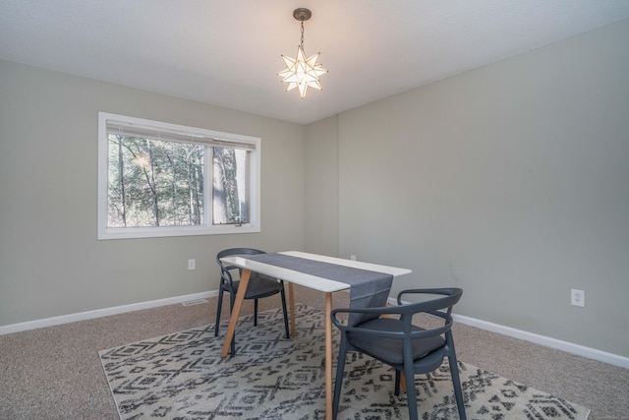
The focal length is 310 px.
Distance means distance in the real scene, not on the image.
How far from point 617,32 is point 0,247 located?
492 centimetres

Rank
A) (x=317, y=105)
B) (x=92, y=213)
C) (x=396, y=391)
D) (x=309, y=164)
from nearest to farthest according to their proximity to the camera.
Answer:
(x=396, y=391) → (x=92, y=213) → (x=317, y=105) → (x=309, y=164)

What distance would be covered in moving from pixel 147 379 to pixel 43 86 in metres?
2.71

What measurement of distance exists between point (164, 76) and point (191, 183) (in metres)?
1.21

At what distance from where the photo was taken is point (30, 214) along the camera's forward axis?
8.89 ft

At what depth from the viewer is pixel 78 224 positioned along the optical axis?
2918 millimetres

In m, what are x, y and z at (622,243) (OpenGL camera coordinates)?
(2.06, -0.22, -2.07)

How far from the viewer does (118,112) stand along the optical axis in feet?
10.2

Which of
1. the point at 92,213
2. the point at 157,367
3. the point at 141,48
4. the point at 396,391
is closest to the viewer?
the point at 396,391

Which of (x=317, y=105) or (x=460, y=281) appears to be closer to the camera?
(x=460, y=281)

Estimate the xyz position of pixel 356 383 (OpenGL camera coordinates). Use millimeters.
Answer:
(247, -1023, -1833)

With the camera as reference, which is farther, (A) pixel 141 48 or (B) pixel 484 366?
(A) pixel 141 48

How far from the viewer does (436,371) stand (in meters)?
1.98

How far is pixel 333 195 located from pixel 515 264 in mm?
2245

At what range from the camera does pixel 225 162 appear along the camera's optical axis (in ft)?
13.0

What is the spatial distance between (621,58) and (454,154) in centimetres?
122

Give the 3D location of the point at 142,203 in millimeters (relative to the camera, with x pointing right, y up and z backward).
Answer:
(-1863, 75, -3365)

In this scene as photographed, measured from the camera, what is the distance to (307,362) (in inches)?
82.4

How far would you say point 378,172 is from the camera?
11.7ft

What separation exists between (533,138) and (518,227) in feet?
2.35

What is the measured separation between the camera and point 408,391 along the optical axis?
1199 millimetres

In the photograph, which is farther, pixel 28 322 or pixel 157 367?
pixel 28 322

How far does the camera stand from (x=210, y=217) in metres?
3.81
